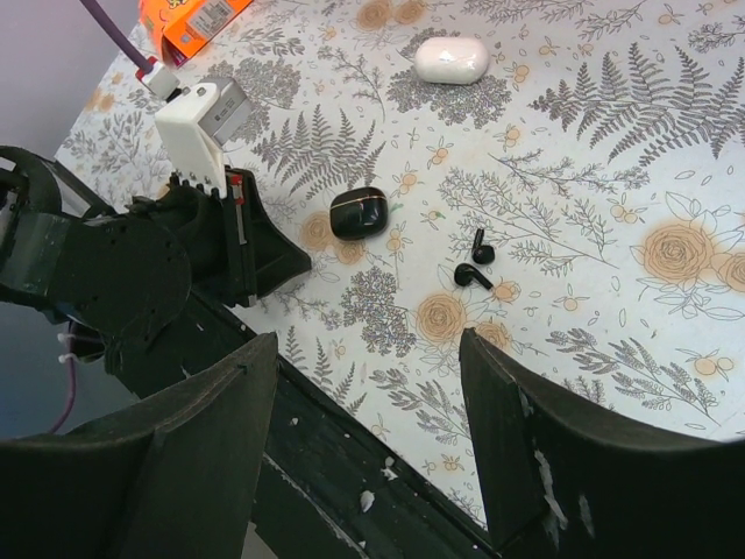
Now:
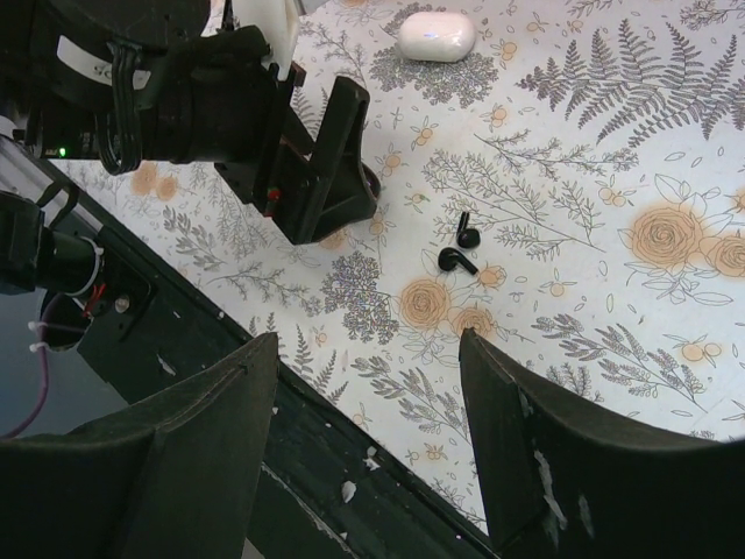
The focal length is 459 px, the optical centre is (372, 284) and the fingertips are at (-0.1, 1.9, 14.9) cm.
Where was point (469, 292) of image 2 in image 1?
[484, 307]
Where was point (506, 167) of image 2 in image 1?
[520, 185]
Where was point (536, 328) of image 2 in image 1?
[550, 342]
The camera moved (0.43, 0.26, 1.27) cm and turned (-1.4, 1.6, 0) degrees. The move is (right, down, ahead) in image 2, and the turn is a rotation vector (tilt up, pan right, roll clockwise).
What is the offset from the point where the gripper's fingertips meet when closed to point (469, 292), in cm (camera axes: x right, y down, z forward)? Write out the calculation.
Same point in image 1: (484, 307)
Lens distortion: small
Without the rotation = (484, 307) rotated by (1.4, -1.6, 0) degrees = (470, 296)
Shift in y = 296 - 292 = 4 px, too small to triangulate
Depth by eye ~ 34.6 cm
Right of the camera = (x - centre x) * depth / focal length = (469 - 372) * 34.6 / 459 = 7.3 cm
Down from the camera = (y - centre y) * depth / focal length = (292 - 284) * 34.6 / 459 = 0.6 cm
Offset = (right, down, depth) - fingertips = (7.3, 0.6, 34.6) - (-0.1, 1.9, 14.9) = (7.4, -1.3, 19.7) cm
Between the fingers? no
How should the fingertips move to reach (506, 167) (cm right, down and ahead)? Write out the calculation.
Same point in image 1: (520, 185)
Lens distortion: small
Without the rotation = (520, 185) rotated by (1.4, -1.6, 0) degrees = (507, 174)
Shift in y = 174 - 167 = 7 px, too small to triangulate
Depth by eye ~ 35.5 cm
Right of the camera = (x - centre x) * depth / focal length = (506 - 372) * 35.5 / 459 = 10.4 cm
Down from the camera = (y - centre y) * depth / focal length = (167 - 284) * 35.5 / 459 = -9.0 cm
Offset = (right, down, depth) - fingertips = (10.4, -9.0, 35.5) - (-0.1, 1.9, 14.9) = (10.5, -10.9, 20.6) cm
Between the fingers? no
